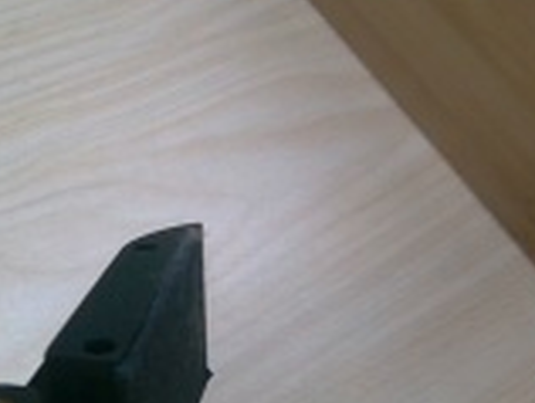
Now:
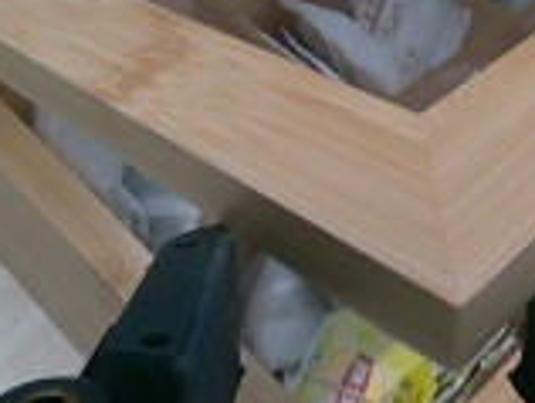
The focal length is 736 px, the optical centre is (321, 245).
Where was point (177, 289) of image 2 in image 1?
on the gripper
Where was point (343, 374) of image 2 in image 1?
out of view
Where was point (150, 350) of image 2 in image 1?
on the gripper
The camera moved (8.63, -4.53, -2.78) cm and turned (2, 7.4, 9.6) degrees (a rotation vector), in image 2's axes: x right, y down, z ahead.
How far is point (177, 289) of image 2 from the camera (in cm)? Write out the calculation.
In image 1: it moves with the camera, so can't triangulate
Depth ~ 8.5 cm
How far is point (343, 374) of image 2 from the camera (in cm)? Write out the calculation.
In image 1: out of view, so can't triangulate
Depth ~ 16.2 cm
